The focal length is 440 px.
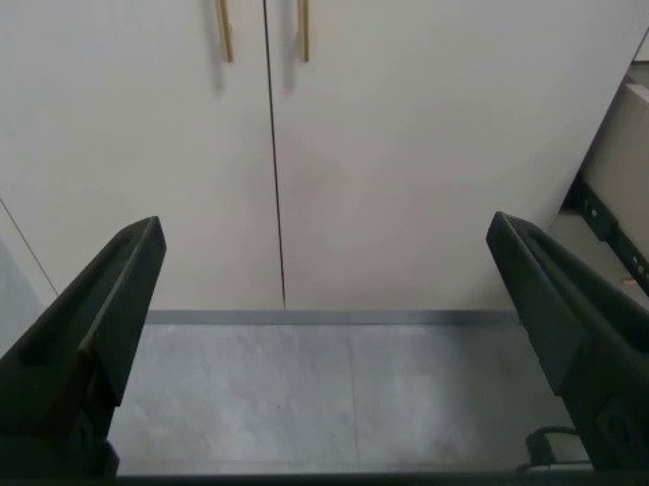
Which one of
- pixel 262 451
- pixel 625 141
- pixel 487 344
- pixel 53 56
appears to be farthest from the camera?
pixel 487 344

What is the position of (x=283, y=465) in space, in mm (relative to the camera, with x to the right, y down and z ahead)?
(-67, 361, 697)

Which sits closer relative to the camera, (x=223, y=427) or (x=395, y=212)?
(x=395, y=212)

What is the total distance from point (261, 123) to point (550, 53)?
339mm

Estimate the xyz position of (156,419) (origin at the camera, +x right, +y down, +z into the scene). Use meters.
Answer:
(-0.296, 0.311, 0.743)

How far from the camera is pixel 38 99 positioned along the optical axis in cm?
50.7

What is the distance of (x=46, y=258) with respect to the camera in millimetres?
683

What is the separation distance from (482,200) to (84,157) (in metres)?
0.551

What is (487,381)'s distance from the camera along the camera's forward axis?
81.8 centimetres

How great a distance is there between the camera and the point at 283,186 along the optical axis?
608 mm

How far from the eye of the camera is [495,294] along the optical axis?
30.58 inches

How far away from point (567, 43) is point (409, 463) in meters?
0.628

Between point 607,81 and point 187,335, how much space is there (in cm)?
79.3

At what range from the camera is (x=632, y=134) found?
534 mm

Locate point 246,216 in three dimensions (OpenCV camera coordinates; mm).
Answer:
(-114, -38, 640)

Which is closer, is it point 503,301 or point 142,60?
point 142,60

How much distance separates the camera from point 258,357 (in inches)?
33.01

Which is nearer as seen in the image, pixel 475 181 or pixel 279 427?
pixel 475 181

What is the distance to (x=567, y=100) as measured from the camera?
538mm

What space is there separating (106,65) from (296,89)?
22.1cm

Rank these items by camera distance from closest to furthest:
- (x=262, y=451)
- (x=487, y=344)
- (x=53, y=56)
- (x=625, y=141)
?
(x=53, y=56) → (x=625, y=141) → (x=262, y=451) → (x=487, y=344)

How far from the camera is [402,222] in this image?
659 mm

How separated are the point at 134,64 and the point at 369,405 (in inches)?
25.37
